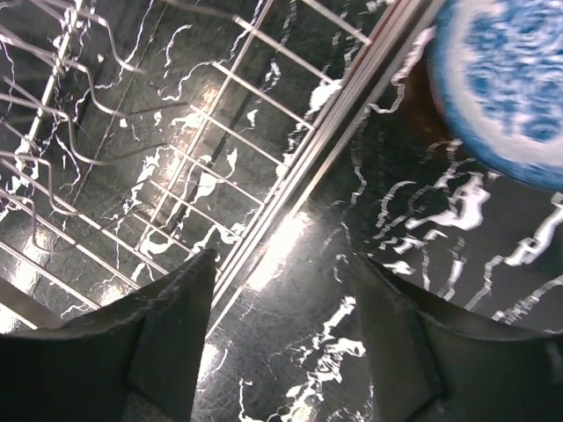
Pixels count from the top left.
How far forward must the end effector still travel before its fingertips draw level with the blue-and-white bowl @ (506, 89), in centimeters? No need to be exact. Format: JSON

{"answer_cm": 8}

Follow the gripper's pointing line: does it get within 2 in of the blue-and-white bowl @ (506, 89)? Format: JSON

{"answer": false}

